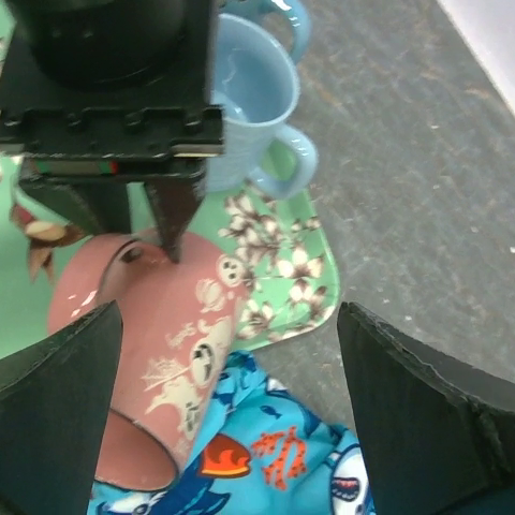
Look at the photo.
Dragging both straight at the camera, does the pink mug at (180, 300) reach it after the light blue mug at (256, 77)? no
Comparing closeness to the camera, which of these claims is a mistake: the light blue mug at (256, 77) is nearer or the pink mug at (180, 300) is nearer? the light blue mug is nearer
